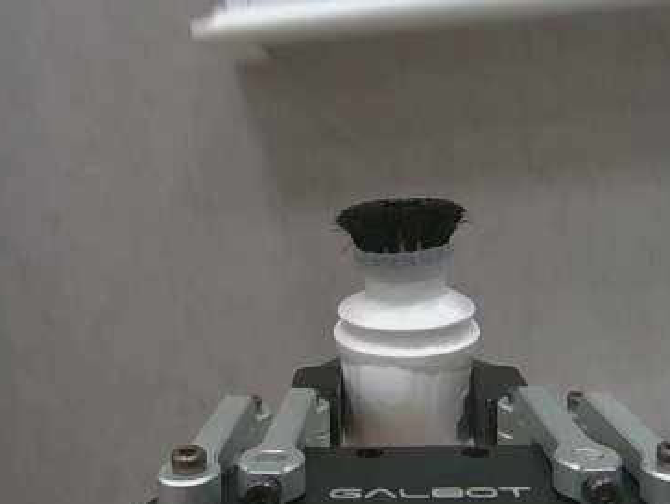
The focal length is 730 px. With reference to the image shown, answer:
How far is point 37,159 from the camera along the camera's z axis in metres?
0.63

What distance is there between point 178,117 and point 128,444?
29.2cm

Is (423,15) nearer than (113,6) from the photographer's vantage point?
Yes

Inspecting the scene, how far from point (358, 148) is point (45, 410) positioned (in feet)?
1.19

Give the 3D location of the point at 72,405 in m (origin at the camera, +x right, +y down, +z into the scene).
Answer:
(-0.231, 0.135, 0.661)

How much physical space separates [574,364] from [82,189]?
1.470 feet

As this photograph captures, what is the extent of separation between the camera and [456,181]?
1.981 ft

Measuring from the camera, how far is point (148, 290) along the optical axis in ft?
2.10

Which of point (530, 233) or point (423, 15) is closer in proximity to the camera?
point (423, 15)

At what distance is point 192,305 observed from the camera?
0.64 meters

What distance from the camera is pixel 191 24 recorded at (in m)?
0.60

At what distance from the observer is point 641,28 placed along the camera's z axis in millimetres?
574

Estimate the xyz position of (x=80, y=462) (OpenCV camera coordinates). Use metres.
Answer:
(-0.227, 0.187, 0.670)

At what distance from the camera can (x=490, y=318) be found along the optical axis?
0.62m

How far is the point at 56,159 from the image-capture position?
24.73 inches

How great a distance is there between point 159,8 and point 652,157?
428 millimetres

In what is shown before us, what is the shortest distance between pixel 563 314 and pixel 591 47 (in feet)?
0.74

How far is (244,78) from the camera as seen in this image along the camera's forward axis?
0.60 meters

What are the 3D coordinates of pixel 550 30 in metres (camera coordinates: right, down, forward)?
(0.177, -0.182, 0.579)
